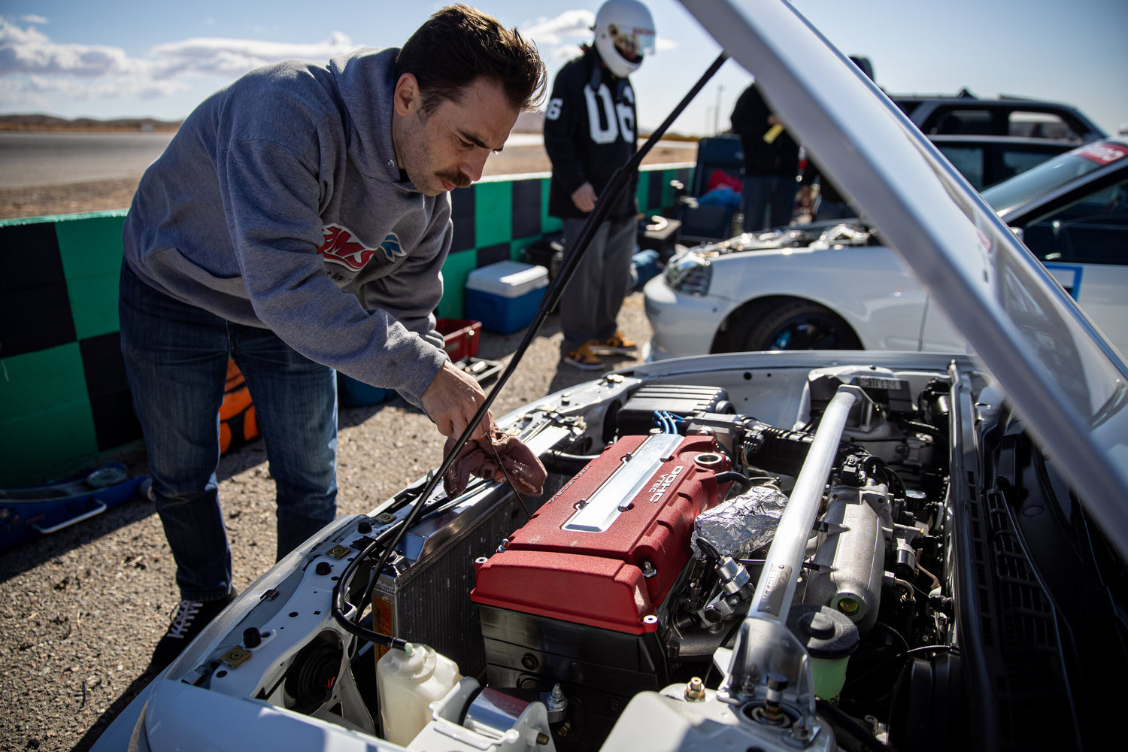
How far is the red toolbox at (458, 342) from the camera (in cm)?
453.5
